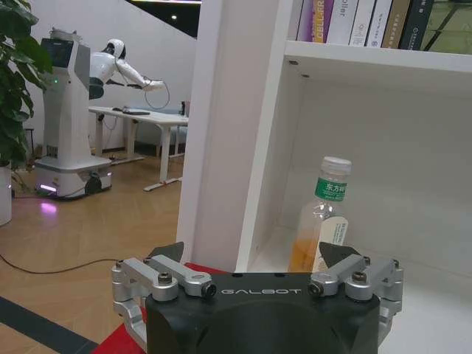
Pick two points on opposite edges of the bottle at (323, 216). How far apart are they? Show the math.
Real span ≈ 6.5 cm
Edges: (301, 211), (347, 222)
Span in the image = √((347 − 301)² + (222 − 211)²) = 47 px
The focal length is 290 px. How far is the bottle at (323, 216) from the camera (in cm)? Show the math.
Depth = focal length × real span / span in the image = 290 × 6.5 / 47 = 40.1 cm
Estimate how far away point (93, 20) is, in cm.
365.3
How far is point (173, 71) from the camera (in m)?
5.204
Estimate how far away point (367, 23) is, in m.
0.383
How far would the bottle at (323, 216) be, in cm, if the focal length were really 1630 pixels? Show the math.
Depth = focal length × real span / span in the image = 1630 × 6.5 / 47 = 225.4 cm
